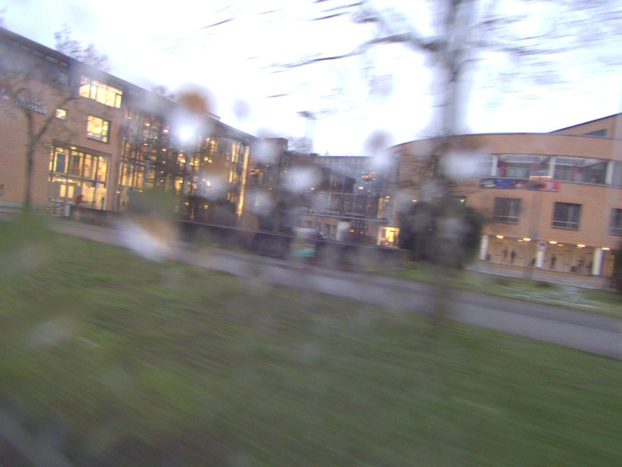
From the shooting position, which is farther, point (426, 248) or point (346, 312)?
point (426, 248)

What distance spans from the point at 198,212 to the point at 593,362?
975 inches

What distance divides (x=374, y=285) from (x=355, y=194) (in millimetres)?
9575

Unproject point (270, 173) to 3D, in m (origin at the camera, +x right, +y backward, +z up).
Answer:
(-2.28, -21.66, 3.24)

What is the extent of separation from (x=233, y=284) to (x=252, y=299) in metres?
1.28

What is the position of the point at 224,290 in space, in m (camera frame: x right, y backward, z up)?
(-1.62, -7.19, -1.02)

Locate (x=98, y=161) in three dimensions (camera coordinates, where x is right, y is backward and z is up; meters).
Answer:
(-23.82, -43.16, 7.76)

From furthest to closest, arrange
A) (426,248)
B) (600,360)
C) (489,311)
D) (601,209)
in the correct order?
(601,209) → (426,248) → (489,311) → (600,360)

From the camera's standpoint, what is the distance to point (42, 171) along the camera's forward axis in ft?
116

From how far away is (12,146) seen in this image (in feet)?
109

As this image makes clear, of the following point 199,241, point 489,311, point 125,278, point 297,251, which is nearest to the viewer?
point 125,278

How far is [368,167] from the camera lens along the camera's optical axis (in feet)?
57.2

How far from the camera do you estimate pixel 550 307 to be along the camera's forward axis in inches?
380

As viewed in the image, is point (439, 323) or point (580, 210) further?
point (580, 210)

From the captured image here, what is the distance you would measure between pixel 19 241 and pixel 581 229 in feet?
138

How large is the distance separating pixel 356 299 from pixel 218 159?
23.1 m

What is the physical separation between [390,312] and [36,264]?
7.02 metres

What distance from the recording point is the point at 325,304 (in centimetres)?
651

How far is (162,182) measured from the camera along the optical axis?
28.2 metres

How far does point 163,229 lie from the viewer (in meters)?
18.3

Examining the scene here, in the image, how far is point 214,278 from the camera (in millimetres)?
8158

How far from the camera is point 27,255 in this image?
858 cm

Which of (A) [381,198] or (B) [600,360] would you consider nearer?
(B) [600,360]
